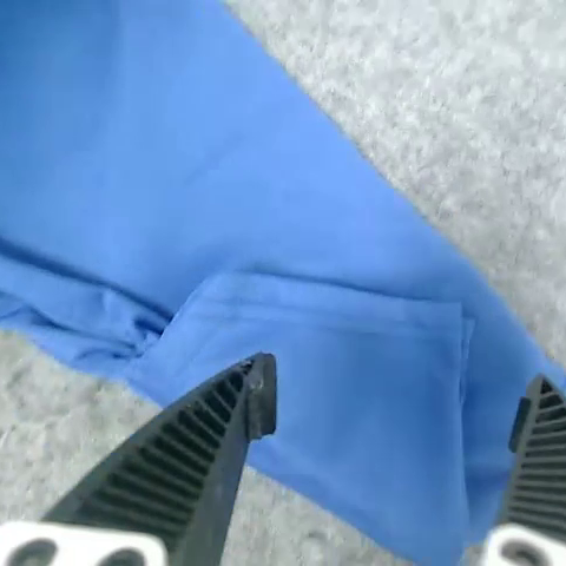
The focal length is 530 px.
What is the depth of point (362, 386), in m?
0.203
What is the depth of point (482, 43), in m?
0.237
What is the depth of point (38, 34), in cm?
19.2
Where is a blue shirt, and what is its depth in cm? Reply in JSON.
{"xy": [311, 355], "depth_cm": 20.0}
